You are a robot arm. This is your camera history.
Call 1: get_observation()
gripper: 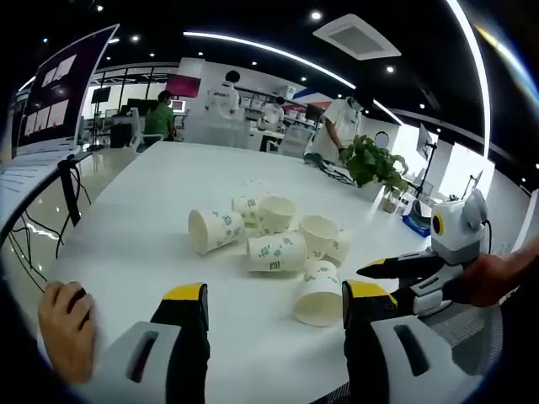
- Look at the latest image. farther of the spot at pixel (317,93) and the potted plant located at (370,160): spot at pixel (317,93)
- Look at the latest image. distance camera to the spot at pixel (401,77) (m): 2.2
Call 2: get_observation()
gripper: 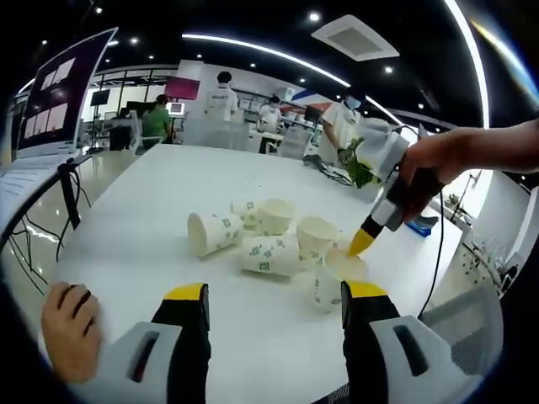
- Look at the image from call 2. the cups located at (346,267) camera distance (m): 0.2
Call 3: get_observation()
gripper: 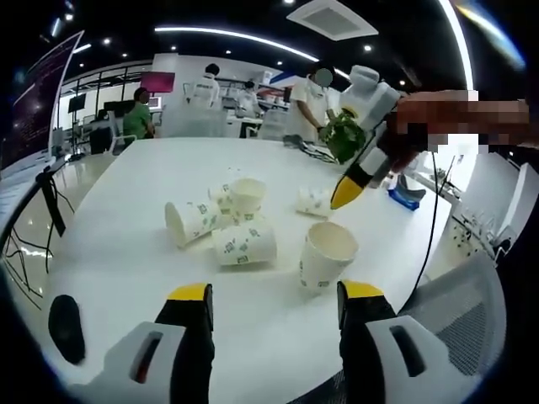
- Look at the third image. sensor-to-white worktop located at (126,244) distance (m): 0.2
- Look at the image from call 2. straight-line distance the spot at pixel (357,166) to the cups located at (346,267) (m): 0.8
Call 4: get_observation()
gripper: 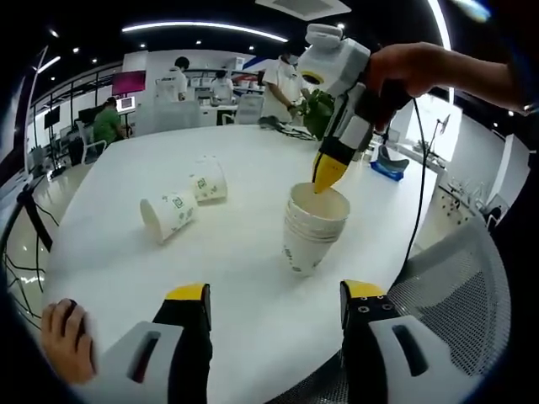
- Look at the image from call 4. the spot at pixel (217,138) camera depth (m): 0.8
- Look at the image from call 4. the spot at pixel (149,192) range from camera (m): 0.4
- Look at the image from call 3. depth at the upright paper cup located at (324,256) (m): 0.2
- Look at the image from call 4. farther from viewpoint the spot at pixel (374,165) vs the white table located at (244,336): spot at pixel (374,165)
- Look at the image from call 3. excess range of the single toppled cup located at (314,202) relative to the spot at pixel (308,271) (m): 0.2
